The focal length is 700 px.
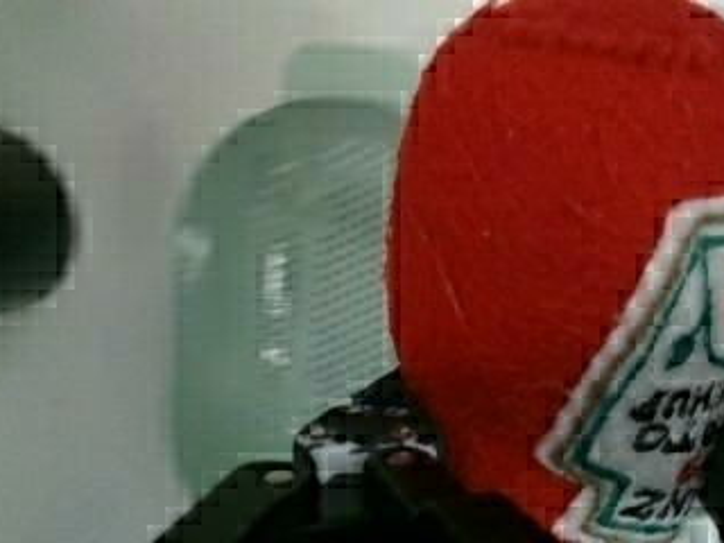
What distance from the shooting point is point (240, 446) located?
1.281 ft

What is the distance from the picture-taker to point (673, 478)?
119mm

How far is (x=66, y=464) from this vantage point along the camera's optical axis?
393 millimetres

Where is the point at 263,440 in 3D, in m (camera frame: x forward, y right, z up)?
(0.390, -0.054, -0.093)

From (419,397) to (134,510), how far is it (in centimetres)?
31.4

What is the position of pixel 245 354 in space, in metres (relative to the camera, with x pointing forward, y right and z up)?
(0.395, -0.065, -0.046)

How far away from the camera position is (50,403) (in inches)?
15.65

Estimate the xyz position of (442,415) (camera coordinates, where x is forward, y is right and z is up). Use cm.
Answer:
(12.1, 1.4, -2.5)

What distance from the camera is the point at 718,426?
0.121 m

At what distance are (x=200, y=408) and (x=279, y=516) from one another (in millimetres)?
311

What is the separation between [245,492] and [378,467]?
2.0 centimetres

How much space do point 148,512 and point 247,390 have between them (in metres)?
0.083

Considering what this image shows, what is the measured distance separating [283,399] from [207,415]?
0.043 meters

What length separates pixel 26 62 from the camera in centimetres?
41.3

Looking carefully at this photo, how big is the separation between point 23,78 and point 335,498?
15.27 inches

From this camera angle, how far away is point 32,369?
15.75 inches

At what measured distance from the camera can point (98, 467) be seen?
392 millimetres

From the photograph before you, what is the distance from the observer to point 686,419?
0.113 m
